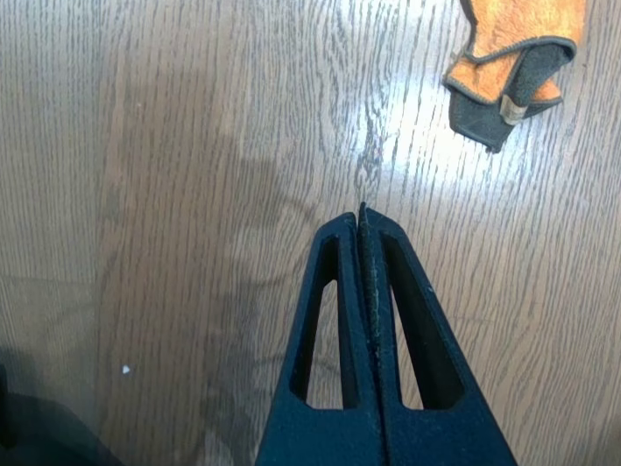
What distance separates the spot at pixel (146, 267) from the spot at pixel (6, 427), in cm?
22.6 cm.
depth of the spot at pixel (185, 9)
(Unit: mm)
482 mm.
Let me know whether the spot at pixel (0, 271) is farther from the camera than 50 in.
Nope.
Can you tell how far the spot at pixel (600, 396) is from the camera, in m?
0.541 m.
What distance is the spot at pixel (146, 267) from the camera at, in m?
0.522 m.
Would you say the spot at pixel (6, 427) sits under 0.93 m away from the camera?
Yep.
